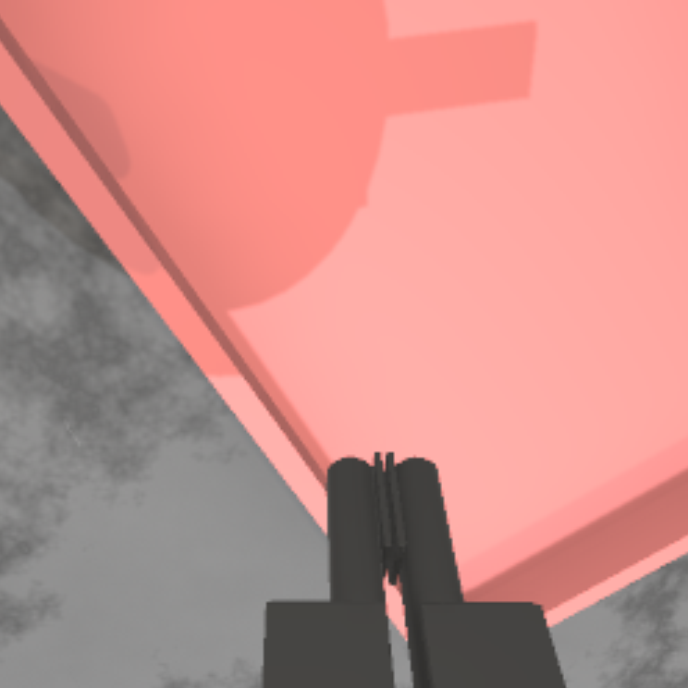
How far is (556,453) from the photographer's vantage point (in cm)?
21.8

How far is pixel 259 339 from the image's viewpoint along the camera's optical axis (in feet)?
0.58

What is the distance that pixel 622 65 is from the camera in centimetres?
17.8

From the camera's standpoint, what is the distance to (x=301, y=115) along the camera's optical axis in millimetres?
161

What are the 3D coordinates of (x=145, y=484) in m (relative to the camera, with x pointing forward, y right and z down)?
(0.187, -0.067, 0.048)

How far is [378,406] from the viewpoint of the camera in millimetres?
195

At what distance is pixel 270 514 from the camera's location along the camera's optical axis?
20.2cm

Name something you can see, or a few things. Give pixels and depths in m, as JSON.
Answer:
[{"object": "tray", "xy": [445, 56], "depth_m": 0.166}]

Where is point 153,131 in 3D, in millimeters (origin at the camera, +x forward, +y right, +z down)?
(154, -49, -53)

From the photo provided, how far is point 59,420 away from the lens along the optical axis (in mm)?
174

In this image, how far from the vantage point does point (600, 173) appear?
0.19 metres
